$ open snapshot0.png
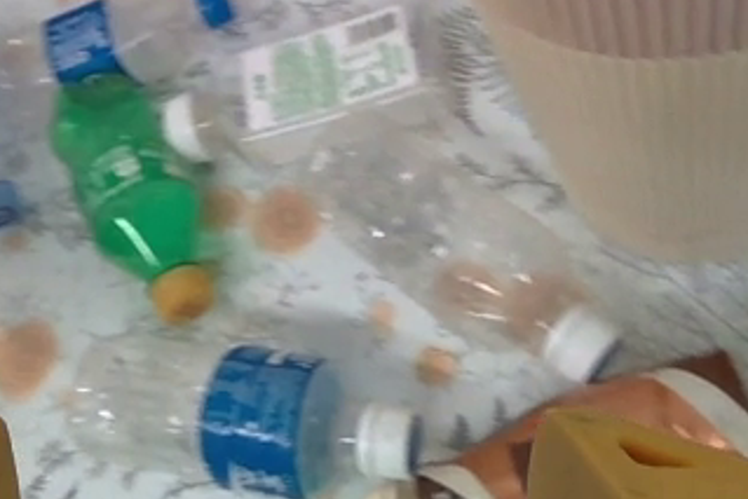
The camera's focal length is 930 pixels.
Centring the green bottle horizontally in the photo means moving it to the right.
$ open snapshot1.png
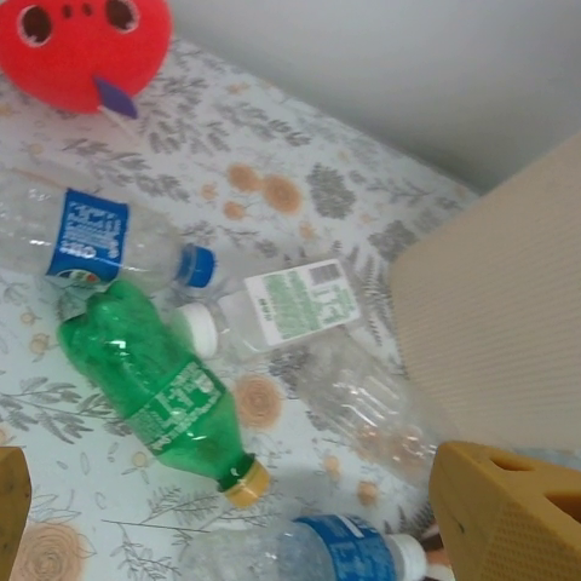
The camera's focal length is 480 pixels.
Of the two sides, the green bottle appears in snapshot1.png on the left.
